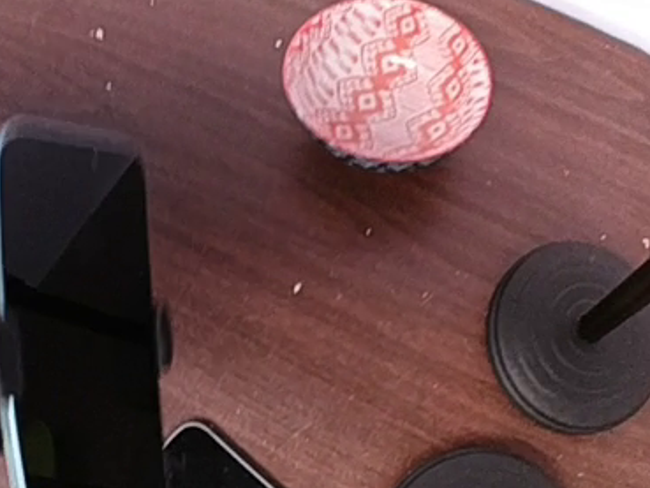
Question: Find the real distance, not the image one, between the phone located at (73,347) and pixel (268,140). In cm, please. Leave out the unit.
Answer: 22.8

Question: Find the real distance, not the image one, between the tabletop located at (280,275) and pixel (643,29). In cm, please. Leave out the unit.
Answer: 35.3

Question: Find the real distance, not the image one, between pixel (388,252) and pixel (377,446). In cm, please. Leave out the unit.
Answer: 11.1

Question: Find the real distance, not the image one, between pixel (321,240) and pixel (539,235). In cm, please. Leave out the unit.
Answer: 13.4

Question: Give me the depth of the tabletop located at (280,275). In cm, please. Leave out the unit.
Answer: 34.2

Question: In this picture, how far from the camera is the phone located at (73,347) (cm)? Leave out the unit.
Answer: 17.5

